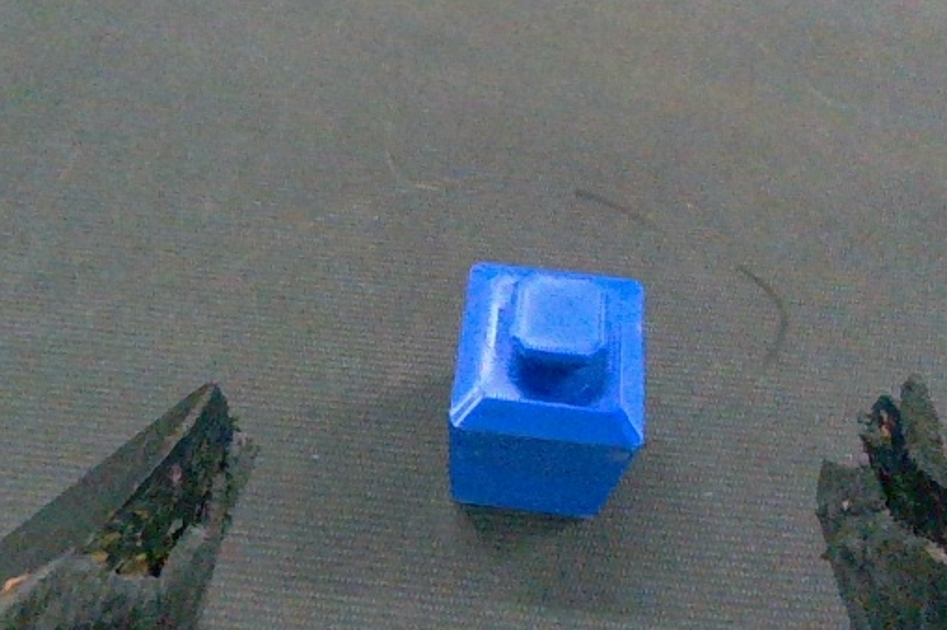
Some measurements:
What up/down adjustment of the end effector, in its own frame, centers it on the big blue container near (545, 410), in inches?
1.9 down

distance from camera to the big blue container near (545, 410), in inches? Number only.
6.8

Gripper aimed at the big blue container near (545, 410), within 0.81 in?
no

